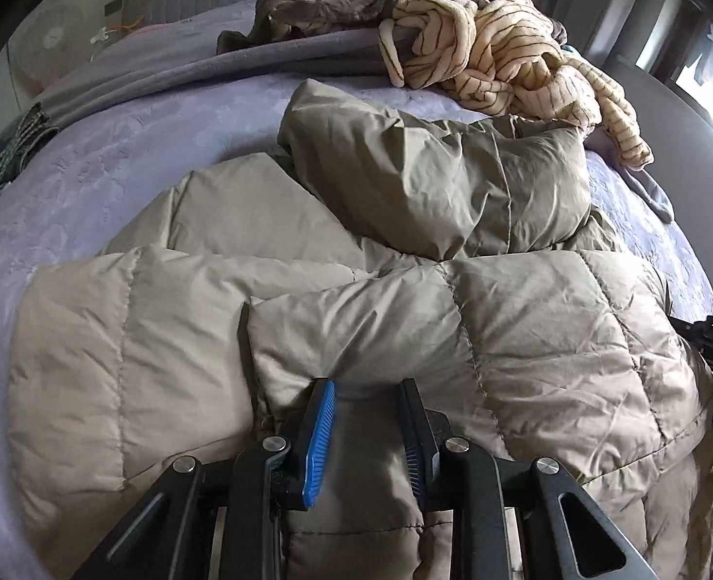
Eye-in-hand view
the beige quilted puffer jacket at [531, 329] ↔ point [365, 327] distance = 2.8 inches.
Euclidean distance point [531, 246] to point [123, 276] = 8.4 inches.
